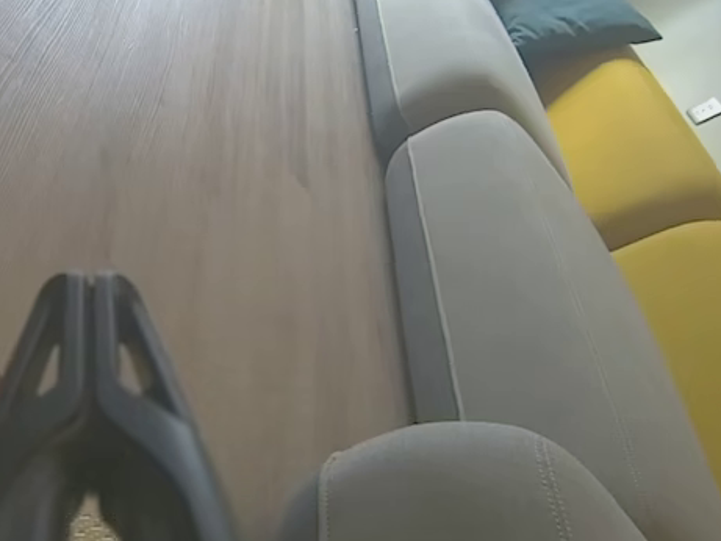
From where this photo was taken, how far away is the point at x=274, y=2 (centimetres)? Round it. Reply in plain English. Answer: The z-distance from the camera to the point at x=274, y=2 is 194 cm.
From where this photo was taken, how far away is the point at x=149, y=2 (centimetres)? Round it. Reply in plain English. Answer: The z-distance from the camera to the point at x=149, y=2 is 127 cm.
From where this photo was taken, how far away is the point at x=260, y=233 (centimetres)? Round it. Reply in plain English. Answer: The z-distance from the camera to the point at x=260, y=233 is 127 cm.
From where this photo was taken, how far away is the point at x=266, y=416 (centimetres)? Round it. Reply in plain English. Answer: The z-distance from the camera to the point at x=266, y=416 is 105 cm.
